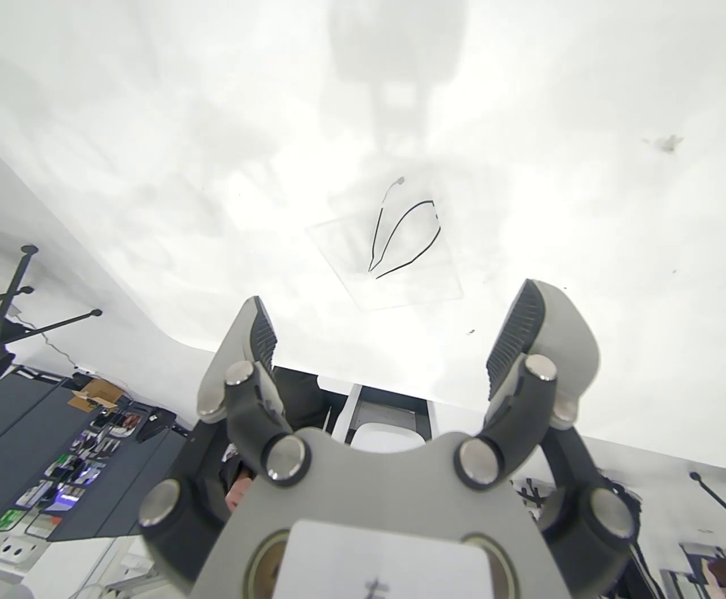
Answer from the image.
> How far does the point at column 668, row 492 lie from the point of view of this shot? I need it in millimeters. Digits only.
2268
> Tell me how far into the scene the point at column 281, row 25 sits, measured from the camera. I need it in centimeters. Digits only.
13.6
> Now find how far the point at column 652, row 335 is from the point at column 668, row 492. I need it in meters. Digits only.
3.614
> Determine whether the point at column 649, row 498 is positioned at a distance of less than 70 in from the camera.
No.
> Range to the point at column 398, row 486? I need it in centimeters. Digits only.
5.4
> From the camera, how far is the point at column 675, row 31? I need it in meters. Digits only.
0.111
